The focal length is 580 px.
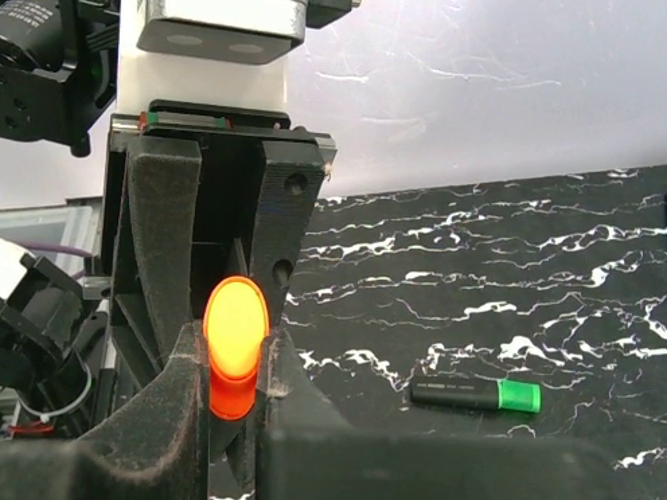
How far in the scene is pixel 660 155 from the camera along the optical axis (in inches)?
33.01

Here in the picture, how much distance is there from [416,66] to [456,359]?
337 mm

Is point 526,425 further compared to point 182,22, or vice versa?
point 526,425

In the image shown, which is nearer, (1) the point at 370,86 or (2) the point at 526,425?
(2) the point at 526,425

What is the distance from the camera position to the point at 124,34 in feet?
0.558

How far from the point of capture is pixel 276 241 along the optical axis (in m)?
0.196

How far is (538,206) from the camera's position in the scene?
2.274 feet

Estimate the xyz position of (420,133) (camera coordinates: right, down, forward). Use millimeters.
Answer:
(105, -143, 741)

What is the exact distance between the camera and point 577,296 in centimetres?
59.5

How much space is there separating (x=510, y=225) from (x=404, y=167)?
157 mm

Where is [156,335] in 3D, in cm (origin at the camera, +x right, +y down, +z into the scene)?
(-5.9, 2.8, 18.8)

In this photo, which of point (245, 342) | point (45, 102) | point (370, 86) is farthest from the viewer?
point (370, 86)

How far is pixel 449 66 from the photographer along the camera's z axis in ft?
2.256

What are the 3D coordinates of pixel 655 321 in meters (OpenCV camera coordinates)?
(0.297, 0.068, 0.570)

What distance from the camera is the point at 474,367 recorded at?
0.535m

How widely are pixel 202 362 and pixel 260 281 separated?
8.8 cm

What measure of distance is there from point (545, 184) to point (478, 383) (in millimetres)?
308

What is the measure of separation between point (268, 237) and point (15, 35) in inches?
5.69

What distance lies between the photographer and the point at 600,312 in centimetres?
57.9

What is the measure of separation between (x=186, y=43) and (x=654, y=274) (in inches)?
23.02

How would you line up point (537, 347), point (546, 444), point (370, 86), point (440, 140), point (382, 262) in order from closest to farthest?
1. point (546, 444)
2. point (537, 347)
3. point (382, 262)
4. point (370, 86)
5. point (440, 140)

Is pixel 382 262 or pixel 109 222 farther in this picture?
pixel 382 262

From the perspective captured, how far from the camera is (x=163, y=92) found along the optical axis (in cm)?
17.9
